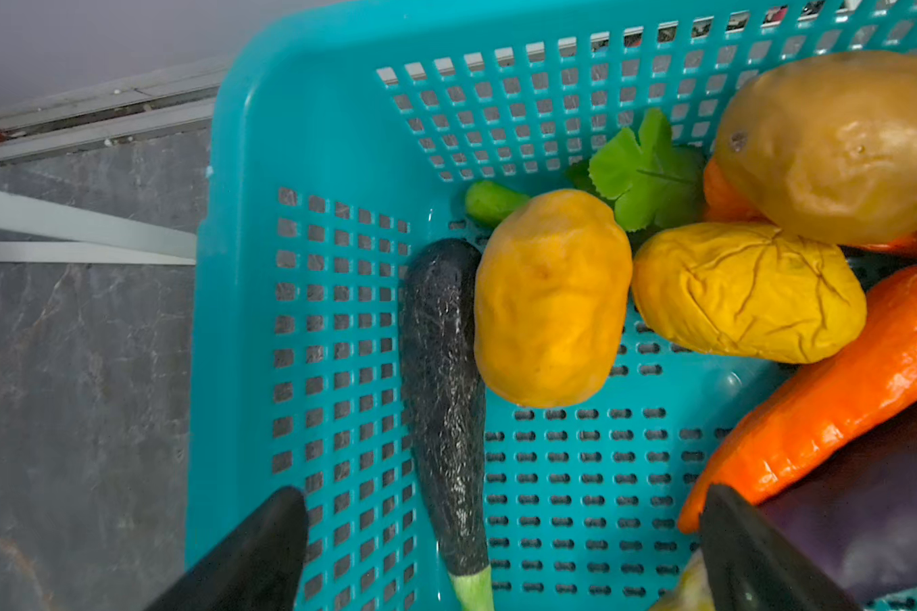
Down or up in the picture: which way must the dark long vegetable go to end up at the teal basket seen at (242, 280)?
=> Up
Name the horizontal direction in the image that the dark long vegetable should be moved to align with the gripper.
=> Right
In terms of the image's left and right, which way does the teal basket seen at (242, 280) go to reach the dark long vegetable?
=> Right
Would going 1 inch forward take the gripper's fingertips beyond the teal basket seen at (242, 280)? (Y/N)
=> N
